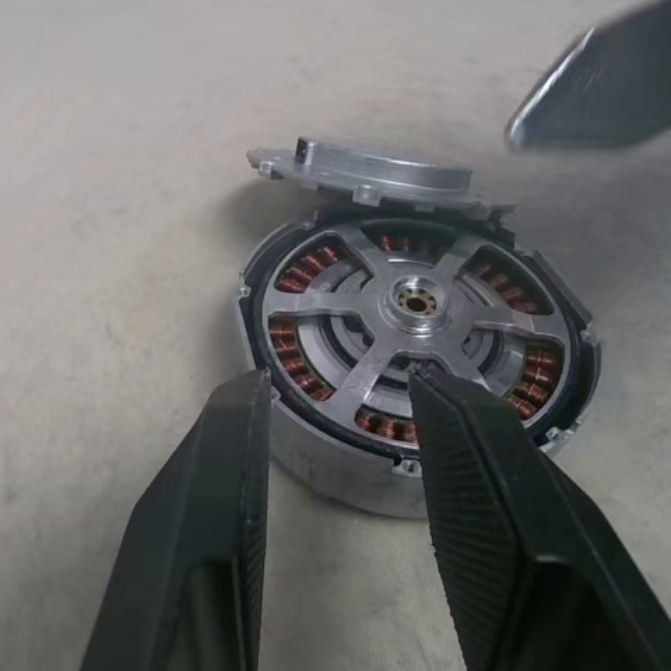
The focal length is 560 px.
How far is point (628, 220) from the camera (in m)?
0.165
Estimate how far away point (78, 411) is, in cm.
12.1
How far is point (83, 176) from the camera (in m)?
0.175
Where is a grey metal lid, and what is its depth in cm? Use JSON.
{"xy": [373, 178], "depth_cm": 13.2}
